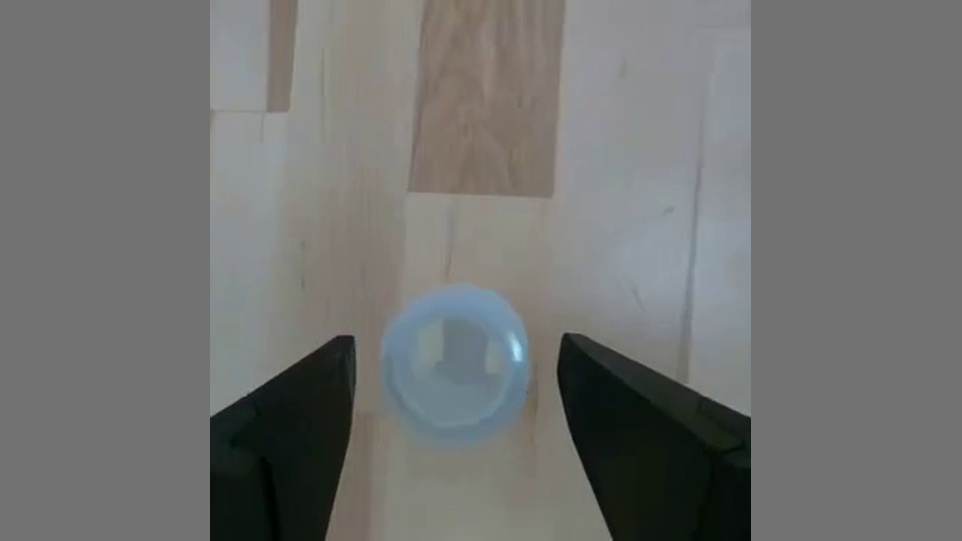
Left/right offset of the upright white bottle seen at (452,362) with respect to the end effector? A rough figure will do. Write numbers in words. Left: three millimetres
